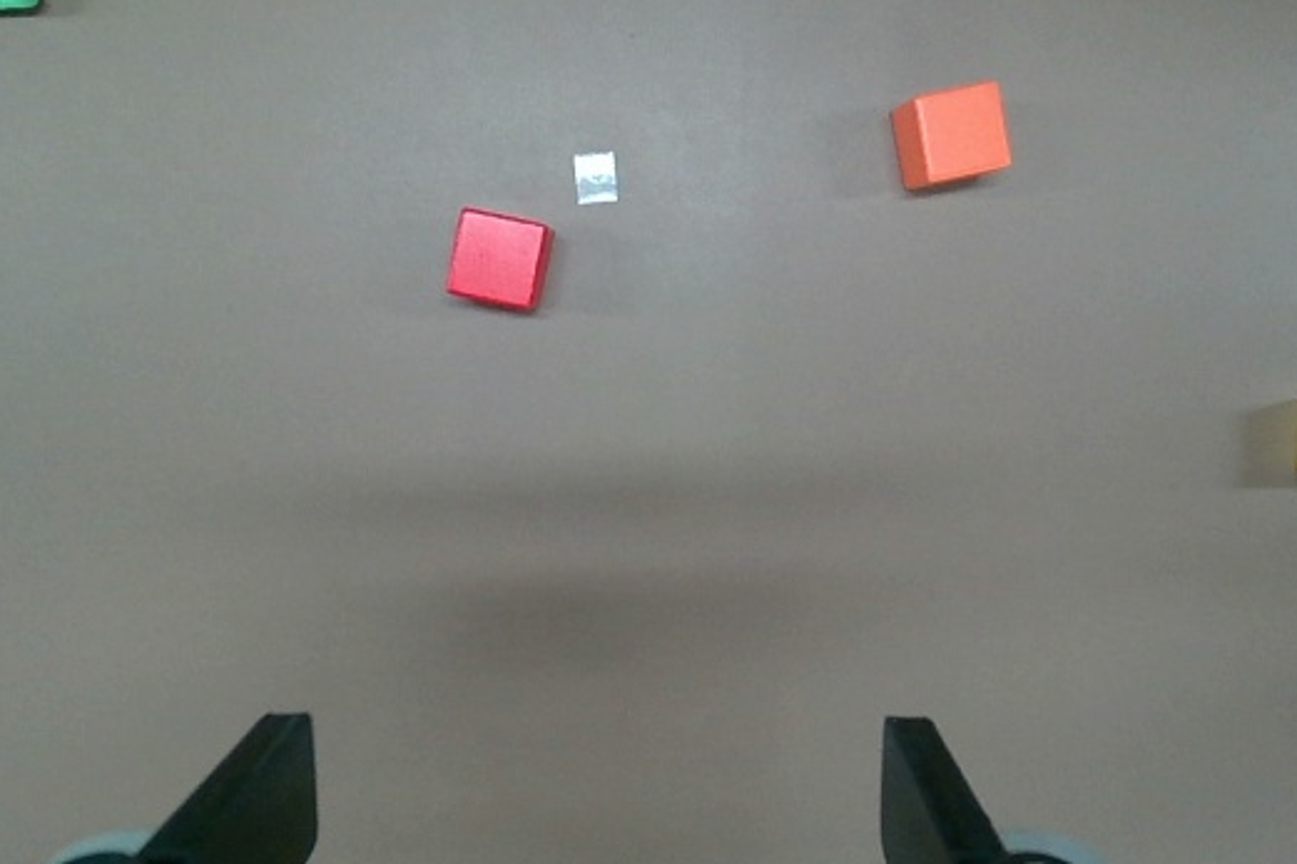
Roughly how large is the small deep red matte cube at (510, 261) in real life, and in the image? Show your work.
Real size ≈ 5.3 cm
Endpoints: (454, 250), (547, 269)
Size in the image = √((547 − 454)² + (269 − 250)²) = 95 px
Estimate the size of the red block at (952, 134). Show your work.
Real size ≈ 6.1 cm
Endpoints: (898, 146), (1005, 123)
Size in the image = √((1005 − 898)² + (146 − 123)²) = 109 px
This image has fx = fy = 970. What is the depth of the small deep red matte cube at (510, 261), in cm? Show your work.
Distance = focal length × real size / size in the image = 970 × 5.3 / 95 = 54.1 cm
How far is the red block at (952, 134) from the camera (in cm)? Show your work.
Distance = focal length × real size / size in the image = 970 × 6.1 / 109 = 54.3 cm
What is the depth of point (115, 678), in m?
0.601
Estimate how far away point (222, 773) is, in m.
0.130
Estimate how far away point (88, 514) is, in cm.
59.1
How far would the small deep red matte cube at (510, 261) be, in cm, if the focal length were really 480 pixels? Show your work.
Distance = focal length × real size / size in the image = 480 × 5.3 / 95 = 26.8 cm
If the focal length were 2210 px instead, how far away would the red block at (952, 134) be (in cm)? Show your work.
Distance = focal length × real size / size in the image = 2210 × 6.1 / 109 = 123.7 cm
